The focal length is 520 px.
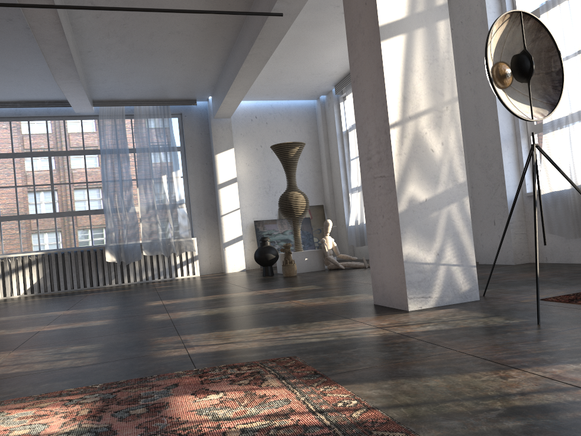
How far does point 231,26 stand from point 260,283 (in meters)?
3.98

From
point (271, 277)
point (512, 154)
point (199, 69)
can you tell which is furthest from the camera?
point (199, 69)

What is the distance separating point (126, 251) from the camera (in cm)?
1100

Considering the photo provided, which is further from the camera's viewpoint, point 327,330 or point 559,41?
point 559,41

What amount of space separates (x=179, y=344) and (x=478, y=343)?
71.0 inches

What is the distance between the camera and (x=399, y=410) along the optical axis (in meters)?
1.63

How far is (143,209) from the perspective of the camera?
37.5 ft

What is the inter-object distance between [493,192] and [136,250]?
7.28 m

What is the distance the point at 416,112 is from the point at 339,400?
8.19 ft

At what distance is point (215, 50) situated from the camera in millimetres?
9141

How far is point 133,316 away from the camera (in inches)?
199

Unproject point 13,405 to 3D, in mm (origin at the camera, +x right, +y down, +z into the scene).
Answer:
(-1098, 746, 2118)

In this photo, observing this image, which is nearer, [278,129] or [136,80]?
[136,80]

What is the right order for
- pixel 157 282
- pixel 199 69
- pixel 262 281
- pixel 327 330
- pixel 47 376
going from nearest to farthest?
pixel 47 376 → pixel 327 330 → pixel 262 281 → pixel 199 69 → pixel 157 282

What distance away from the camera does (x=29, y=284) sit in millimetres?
10756

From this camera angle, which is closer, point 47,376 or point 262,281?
point 47,376

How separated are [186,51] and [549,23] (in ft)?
18.8

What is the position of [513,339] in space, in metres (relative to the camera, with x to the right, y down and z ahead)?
(1.05, 0.57, 2.41)

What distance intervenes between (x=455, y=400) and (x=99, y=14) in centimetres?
742

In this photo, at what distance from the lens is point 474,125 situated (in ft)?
22.5

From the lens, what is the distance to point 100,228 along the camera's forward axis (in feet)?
37.7

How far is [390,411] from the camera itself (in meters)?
1.63

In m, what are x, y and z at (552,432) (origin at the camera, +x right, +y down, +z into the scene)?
(0.68, 0.56, 1.33)
